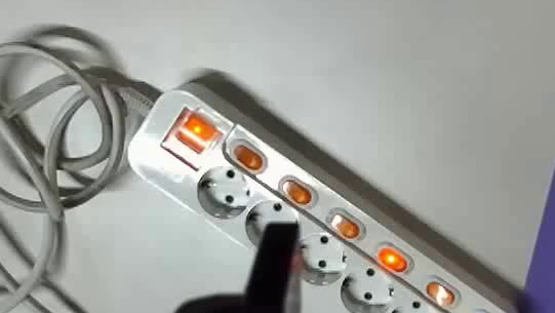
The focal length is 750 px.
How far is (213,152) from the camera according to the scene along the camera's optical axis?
21.31 inches

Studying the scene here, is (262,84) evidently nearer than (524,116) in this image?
No

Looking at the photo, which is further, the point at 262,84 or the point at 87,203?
the point at 87,203

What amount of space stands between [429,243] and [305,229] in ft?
0.317

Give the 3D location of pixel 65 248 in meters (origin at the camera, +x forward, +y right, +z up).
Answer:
(0.624, -0.167, -0.074)

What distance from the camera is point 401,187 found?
21.93 inches

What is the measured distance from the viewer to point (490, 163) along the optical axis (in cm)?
53.9

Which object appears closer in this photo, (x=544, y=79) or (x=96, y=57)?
(x=544, y=79)

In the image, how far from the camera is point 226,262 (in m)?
0.599

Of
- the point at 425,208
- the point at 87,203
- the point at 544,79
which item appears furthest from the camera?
the point at 87,203

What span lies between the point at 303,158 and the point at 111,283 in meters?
0.196

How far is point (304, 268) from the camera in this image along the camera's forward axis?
22.06 inches

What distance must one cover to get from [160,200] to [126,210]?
2.9 centimetres

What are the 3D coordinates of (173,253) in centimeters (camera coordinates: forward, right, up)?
(60.6, -8.0, -7.7)

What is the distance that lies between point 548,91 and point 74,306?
16.16 inches

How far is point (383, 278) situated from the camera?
1.794ft

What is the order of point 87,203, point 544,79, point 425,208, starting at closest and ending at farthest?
point 544,79, point 425,208, point 87,203

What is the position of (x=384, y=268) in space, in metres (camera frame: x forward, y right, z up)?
(0.536, 0.077, -0.081)

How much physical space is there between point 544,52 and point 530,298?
186 mm

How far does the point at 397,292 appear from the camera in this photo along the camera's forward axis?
0.540 m

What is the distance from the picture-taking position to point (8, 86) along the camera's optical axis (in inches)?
23.67

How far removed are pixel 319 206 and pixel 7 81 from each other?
258mm

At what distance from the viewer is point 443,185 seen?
0.550 m
